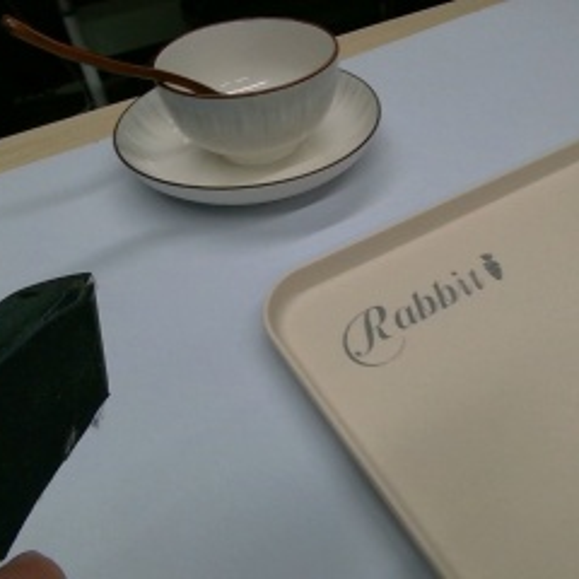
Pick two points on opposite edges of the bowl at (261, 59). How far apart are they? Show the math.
True span ≈ 10.1 cm
Edge pixels: (163, 98), (336, 85)
Span in pixels = sqrt((336 - 163)^2 + (98 - 85)^2) = 173 px
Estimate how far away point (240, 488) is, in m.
0.206
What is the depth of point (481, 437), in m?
0.214
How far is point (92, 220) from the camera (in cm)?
33.3
